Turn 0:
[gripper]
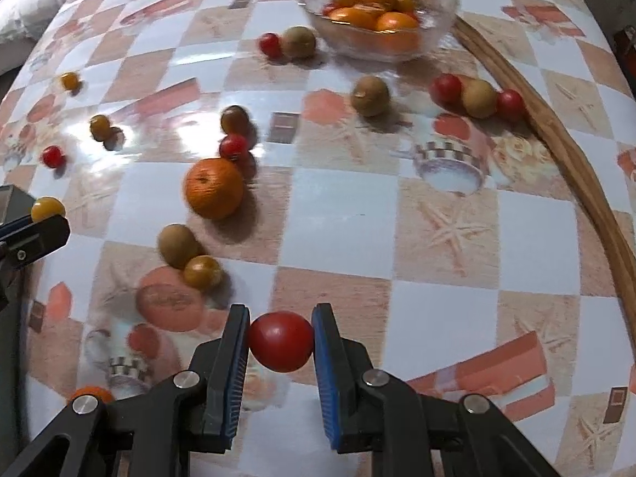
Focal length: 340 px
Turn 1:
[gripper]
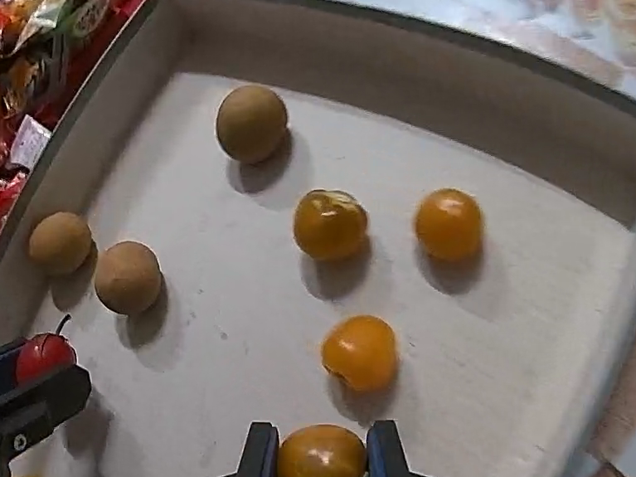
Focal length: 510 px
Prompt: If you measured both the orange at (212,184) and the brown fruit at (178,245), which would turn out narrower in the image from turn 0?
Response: the brown fruit

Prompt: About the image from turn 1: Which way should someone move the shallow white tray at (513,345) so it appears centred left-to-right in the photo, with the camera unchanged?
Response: left

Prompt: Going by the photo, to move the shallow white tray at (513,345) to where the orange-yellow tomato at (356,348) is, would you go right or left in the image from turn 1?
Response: left

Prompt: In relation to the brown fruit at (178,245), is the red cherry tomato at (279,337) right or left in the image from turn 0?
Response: right

